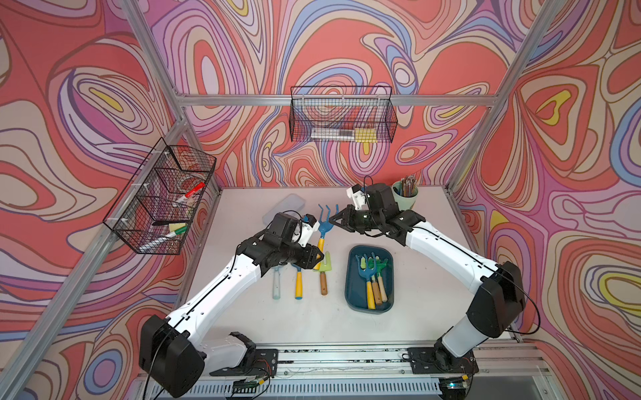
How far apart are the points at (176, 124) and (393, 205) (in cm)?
85.7
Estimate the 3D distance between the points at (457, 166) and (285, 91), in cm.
86.4
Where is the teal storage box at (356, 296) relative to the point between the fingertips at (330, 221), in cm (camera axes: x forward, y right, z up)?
8.1, 9.5, -26.9
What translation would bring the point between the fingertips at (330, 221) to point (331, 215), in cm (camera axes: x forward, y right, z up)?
0.5, 0.4, 2.0
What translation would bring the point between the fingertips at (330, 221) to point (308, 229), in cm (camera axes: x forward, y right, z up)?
-7.9, -6.4, -2.0
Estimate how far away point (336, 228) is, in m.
0.762
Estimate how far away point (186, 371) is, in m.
0.401
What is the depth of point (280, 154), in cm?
112.5
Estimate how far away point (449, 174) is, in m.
1.221
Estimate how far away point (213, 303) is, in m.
0.443
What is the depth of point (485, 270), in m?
0.464
